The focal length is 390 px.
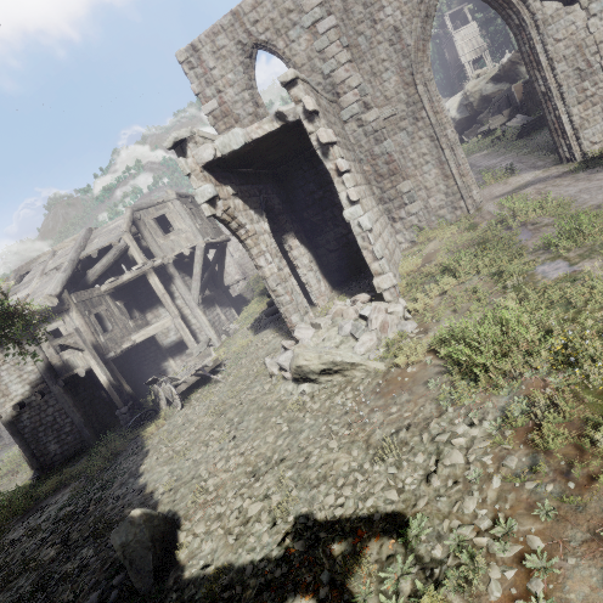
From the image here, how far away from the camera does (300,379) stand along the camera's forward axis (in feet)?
29.5

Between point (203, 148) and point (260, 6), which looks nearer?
point (203, 148)

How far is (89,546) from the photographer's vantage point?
8.38 metres

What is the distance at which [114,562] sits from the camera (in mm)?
7234

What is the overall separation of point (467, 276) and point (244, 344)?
9759 millimetres

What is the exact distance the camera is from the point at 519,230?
10.2 meters

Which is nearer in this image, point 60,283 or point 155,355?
point 60,283

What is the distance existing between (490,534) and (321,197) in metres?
13.6

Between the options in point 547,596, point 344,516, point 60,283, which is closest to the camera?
point 547,596

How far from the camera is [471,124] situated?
43694 millimetres

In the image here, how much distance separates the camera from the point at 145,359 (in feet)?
72.0

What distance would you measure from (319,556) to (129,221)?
18217 millimetres

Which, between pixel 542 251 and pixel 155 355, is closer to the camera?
pixel 542 251

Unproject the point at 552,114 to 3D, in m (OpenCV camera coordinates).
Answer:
(8.84, -6.56, 13.03)

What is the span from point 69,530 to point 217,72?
15584 mm

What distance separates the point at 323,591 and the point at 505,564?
1.96m

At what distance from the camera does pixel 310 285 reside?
14.7 meters

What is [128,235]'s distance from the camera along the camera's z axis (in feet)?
61.1

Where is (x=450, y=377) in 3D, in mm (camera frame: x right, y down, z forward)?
(2498, 1265, 6299)

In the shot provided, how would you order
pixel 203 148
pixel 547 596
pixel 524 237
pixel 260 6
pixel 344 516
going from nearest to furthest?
1. pixel 547 596
2. pixel 344 516
3. pixel 524 237
4. pixel 203 148
5. pixel 260 6

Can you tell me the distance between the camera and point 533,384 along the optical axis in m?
5.25

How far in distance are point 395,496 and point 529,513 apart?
5.26ft

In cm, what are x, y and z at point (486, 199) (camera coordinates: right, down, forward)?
(723, -395, 1459)
